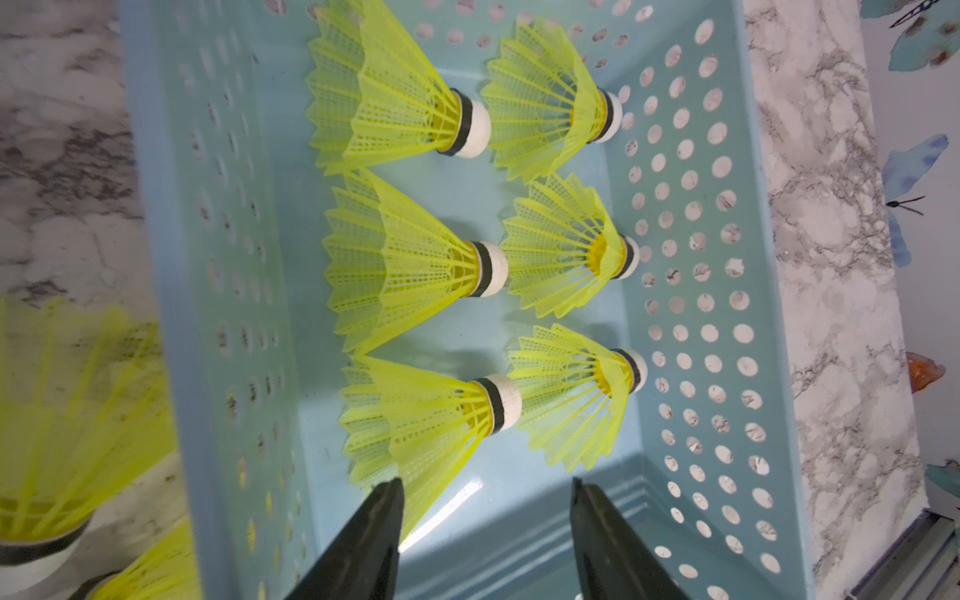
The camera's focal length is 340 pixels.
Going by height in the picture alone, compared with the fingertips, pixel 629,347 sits higher.
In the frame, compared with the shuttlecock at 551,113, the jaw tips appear lower.
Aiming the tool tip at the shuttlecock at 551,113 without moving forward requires 3.5 centimeters to the right and 9.2 centimeters up.
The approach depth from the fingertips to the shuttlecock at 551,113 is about 13.5 centimeters.
